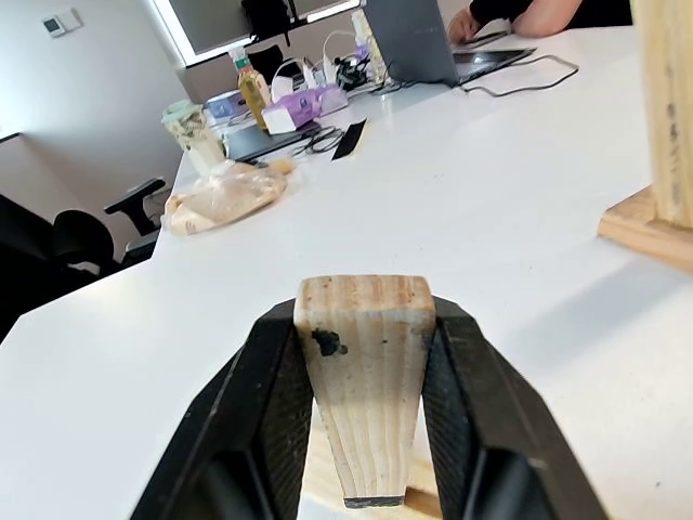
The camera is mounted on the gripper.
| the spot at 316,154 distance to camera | 68.0 cm |
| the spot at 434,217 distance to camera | 38.0 cm |
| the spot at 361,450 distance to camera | 10.6 cm |
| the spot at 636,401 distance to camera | 18.1 cm |
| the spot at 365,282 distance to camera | 7.7 cm |
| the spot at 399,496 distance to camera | 12.5 cm |
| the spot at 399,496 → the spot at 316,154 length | 66.1 cm |
